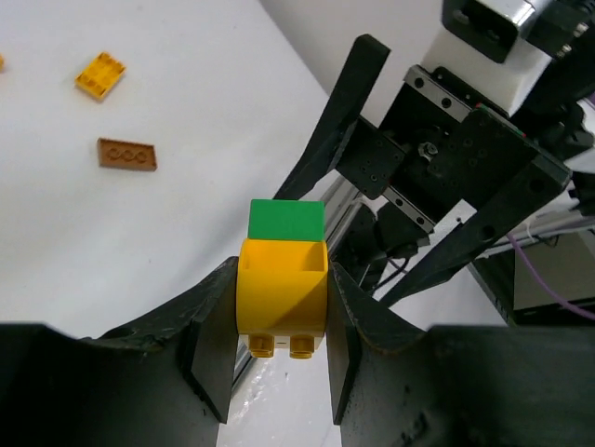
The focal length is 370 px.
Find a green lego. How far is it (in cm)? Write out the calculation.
Location: (275, 219)
Edges: (249, 219), (324, 221)
Size in the image = √((324 − 249)² + (221 − 219)²) = 75 px
Physical size ≈ 3.2 cm
Distance from the camera = focal length × physical size ÷ size in the image = 370 × 3.2 ÷ 75 = 15.8 cm
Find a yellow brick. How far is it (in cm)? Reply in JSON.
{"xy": [104, 72], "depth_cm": 43.5}
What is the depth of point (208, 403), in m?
0.095
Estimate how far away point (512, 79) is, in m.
0.196
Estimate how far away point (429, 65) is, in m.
0.217
